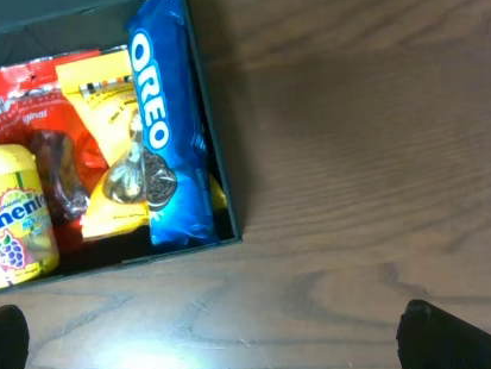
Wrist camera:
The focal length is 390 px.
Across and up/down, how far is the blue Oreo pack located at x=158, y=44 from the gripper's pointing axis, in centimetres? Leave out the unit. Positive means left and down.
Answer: [3.5, -5.3]
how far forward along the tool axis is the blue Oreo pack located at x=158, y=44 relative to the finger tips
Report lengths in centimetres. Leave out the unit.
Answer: 20.1
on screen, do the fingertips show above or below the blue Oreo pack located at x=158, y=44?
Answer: below
